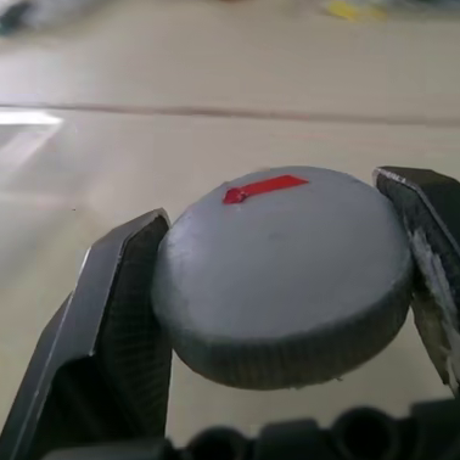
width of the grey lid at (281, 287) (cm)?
4.2 centimetres
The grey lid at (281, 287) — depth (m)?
0.072 metres
